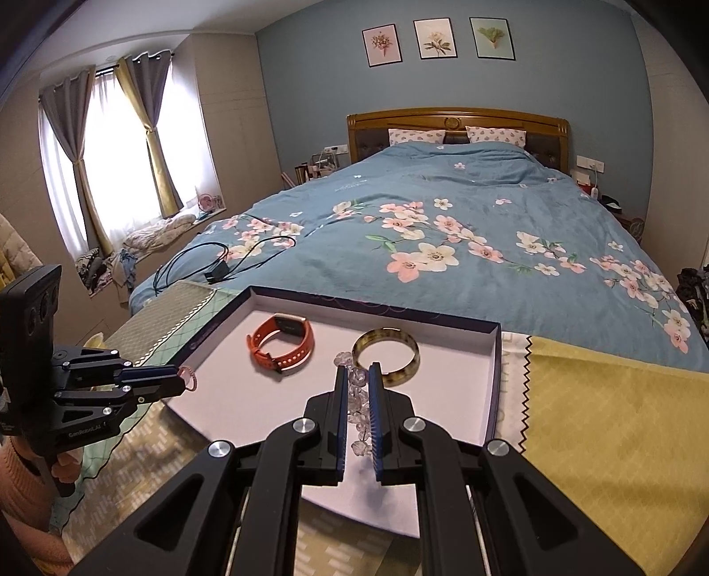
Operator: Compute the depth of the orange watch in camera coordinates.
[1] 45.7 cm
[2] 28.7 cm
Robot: [2] 28.7 cm
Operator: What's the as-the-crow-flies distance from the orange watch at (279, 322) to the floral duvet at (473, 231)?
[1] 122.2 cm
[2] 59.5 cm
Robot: [2] 59.5 cm
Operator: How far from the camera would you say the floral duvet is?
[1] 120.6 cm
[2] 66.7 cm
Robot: [2] 66.7 cm
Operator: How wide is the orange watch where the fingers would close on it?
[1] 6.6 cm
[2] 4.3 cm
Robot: [1] 6.6 cm
